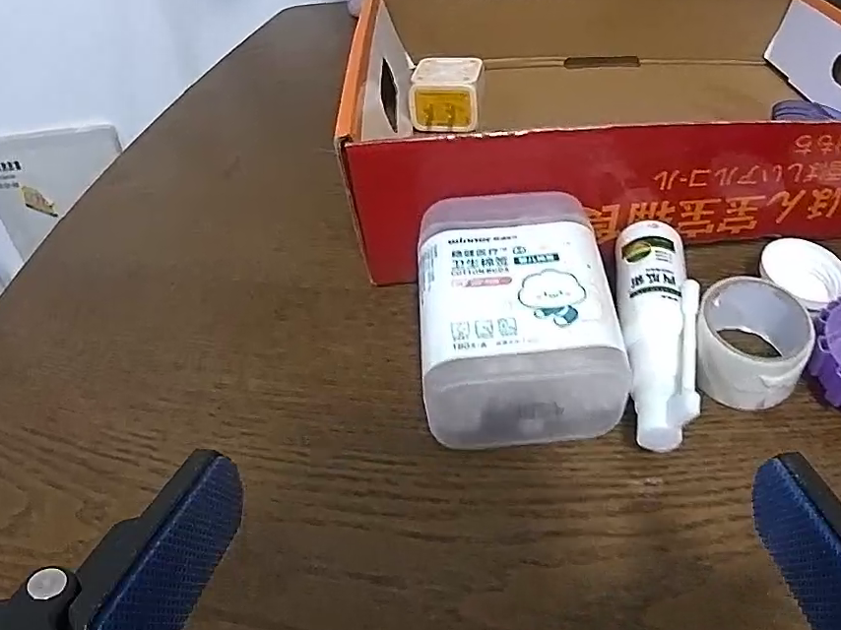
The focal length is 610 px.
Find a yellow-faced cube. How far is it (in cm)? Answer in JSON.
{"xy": [447, 86], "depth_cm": 32.7}
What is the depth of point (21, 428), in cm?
19.3
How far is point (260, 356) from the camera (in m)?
0.226
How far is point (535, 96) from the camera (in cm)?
38.1
